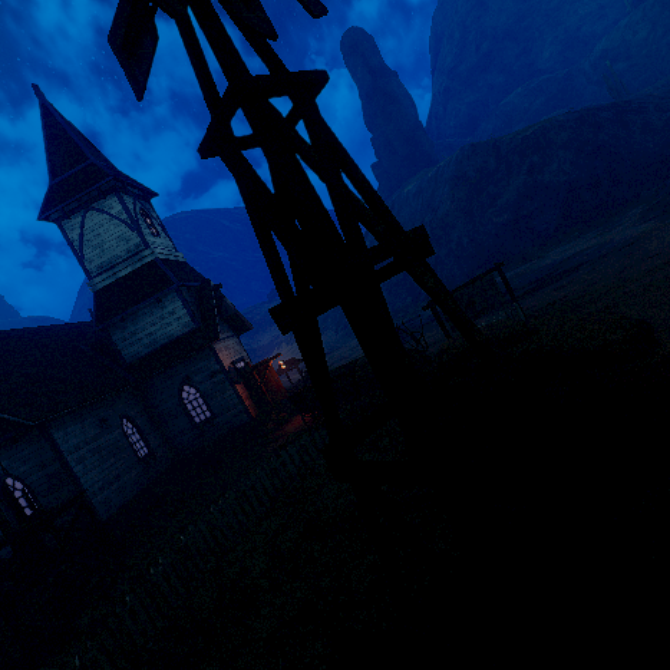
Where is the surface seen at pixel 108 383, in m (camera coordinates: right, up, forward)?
(-9.36, -2.02, 20.01)

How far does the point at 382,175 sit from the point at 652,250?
65.6 m

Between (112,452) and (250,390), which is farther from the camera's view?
(250,390)

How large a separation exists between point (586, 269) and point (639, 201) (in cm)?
1753

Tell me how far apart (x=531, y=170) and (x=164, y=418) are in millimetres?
35332

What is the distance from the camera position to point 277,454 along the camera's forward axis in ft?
51.9

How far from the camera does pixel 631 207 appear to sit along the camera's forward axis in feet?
102

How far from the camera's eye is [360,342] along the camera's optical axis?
136 inches

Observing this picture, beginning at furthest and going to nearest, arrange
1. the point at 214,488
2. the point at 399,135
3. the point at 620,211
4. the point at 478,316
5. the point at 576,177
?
the point at 399,135 → the point at 576,177 → the point at 620,211 → the point at 214,488 → the point at 478,316

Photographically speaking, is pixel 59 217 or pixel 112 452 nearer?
pixel 112 452

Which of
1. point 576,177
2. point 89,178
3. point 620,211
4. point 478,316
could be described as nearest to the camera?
point 478,316

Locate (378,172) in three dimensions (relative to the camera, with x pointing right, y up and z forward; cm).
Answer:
(760, 2761, 7723)

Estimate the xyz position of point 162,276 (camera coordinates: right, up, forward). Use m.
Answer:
(-7.67, 2.67, 21.35)

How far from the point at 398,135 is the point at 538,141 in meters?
38.1

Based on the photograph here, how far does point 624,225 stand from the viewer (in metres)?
24.9

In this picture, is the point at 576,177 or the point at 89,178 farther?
the point at 576,177

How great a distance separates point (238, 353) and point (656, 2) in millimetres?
69327

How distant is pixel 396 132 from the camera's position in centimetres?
7329

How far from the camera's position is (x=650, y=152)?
33.4 meters

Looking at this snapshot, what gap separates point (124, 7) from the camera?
4.91m

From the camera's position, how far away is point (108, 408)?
765 inches

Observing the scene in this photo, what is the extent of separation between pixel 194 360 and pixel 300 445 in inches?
430

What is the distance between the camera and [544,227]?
36.4 meters
